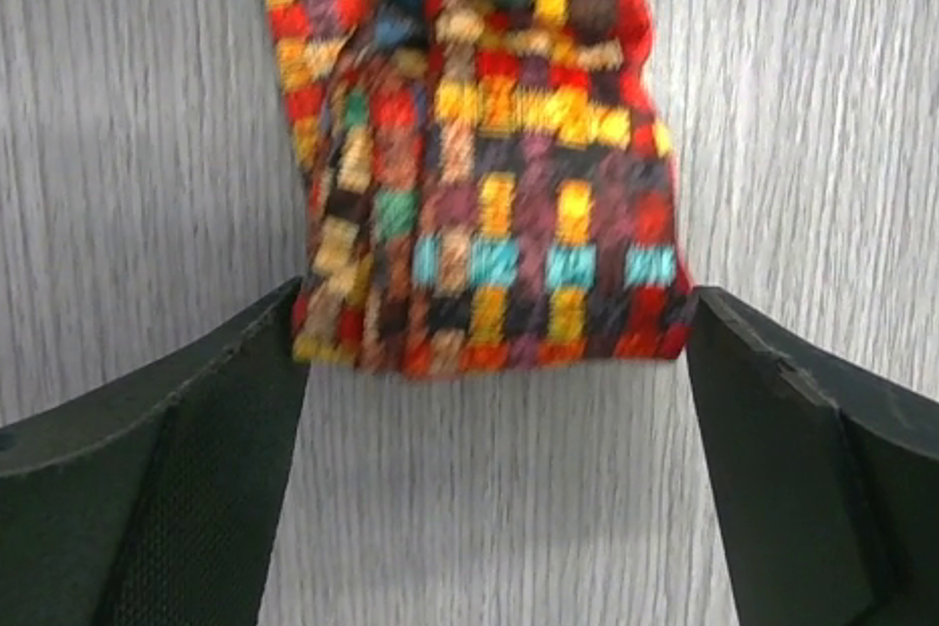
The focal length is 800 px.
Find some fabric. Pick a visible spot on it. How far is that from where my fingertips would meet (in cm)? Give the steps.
Where the fingertips would meet: pixel (507, 299), depth ≈ 14.9 cm
Fabric: pixel (485, 152), depth ≈ 12.1 cm
Forward = object depth − fingertip depth = 12.1 − 14.9 = -2.8 cm
Right of the fingertips ≈ -0.3 cm
Down from the fingertips ≈ -2.6 cm
Total distance = √(forward² + right² + down²) = √((-2.8)² + (-0.3)² + (-2.6)²) = 3.8 cm
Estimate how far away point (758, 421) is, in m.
0.109
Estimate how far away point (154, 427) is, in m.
0.082
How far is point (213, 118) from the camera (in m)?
0.144
